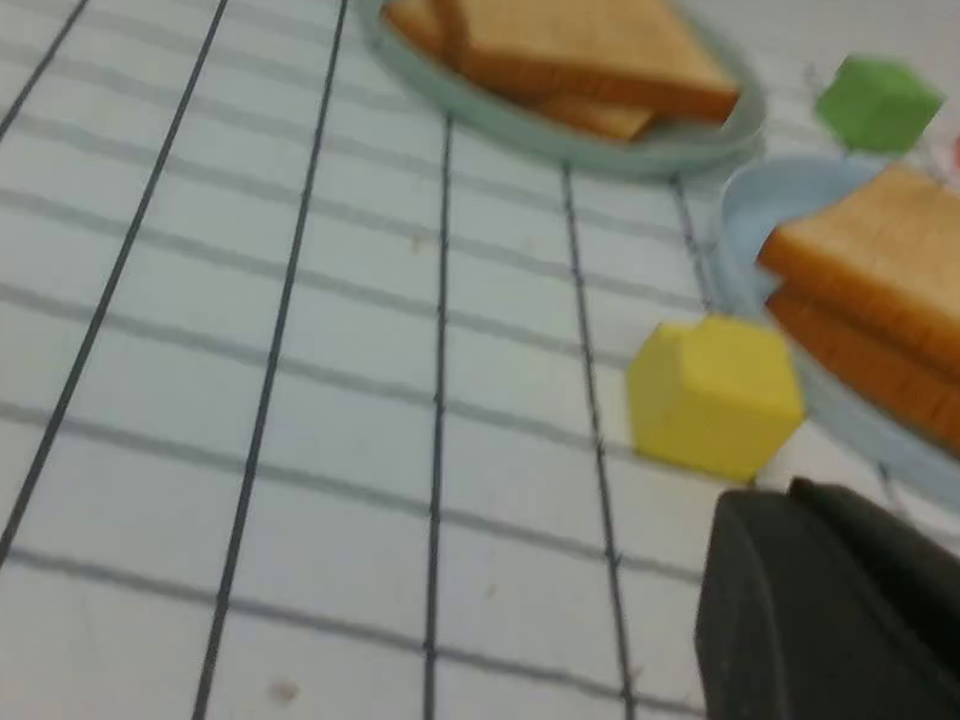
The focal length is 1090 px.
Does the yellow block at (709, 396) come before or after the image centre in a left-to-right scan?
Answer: after
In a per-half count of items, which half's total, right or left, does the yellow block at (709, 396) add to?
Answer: right
